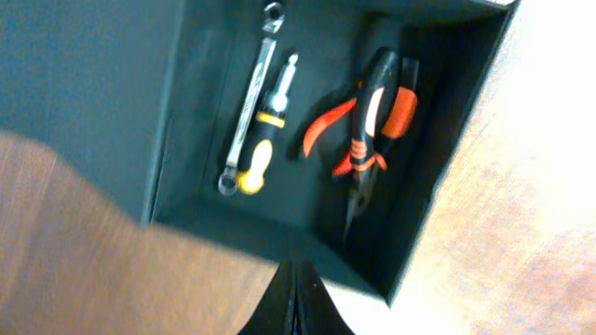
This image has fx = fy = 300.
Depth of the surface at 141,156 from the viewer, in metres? 0.202 m.
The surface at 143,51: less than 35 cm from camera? Yep.
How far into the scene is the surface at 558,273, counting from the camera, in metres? 0.267 m.
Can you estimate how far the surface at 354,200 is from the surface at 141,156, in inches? 6.5 in.
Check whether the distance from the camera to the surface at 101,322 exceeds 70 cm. Nope.
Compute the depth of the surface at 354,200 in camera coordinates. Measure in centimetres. 25.7 cm.
